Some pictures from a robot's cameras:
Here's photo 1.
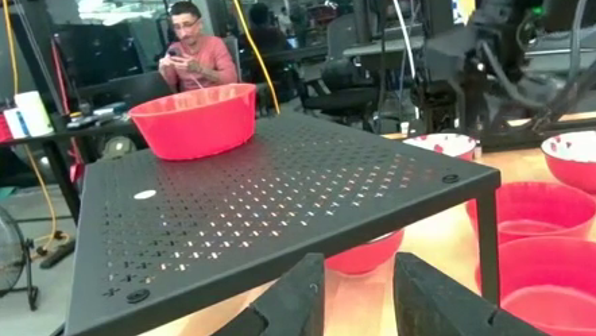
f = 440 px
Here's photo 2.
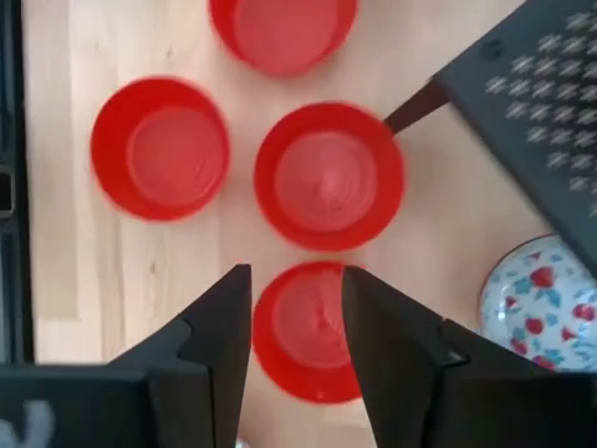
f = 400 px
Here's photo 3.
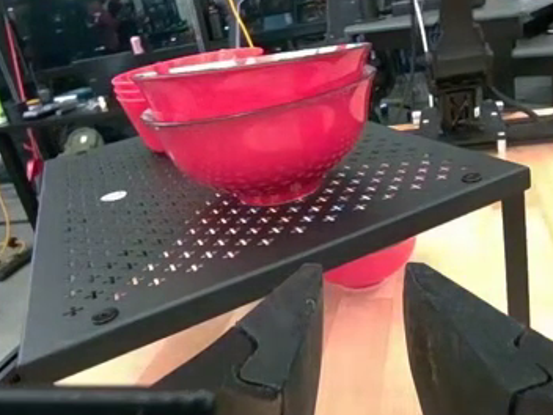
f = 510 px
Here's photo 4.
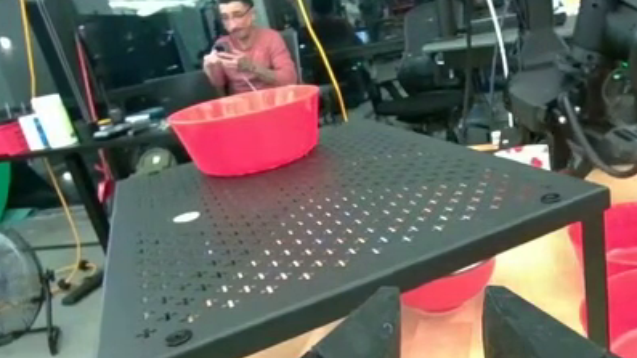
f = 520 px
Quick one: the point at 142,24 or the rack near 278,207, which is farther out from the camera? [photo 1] the point at 142,24
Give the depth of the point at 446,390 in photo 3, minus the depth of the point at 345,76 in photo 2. -29 cm
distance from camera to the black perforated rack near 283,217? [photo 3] ~25 cm
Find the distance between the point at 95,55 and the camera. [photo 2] ~37 cm
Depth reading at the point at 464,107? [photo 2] ~22 cm
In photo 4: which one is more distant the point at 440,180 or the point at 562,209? the point at 440,180
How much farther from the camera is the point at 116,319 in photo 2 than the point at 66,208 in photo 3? 5 cm
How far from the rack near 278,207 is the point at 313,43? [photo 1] ~261 cm
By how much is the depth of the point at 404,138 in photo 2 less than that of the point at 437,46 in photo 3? 26 cm
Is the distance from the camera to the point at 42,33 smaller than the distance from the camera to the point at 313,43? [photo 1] yes
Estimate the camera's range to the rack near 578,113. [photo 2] ~22 cm
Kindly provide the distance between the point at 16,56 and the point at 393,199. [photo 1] ~282 cm
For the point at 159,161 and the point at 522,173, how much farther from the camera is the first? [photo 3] ~14 cm
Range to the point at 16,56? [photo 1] ~249 cm
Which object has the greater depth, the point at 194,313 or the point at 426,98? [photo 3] the point at 426,98
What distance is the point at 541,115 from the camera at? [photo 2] ~22 cm
